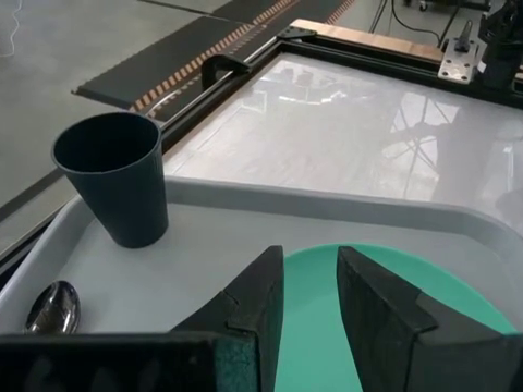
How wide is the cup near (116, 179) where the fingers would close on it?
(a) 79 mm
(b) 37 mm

a

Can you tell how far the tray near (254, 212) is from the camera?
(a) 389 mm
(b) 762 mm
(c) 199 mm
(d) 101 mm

a

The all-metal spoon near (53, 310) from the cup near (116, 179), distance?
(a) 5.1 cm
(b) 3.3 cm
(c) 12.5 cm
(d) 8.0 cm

c

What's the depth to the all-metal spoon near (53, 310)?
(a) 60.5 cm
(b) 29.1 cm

b

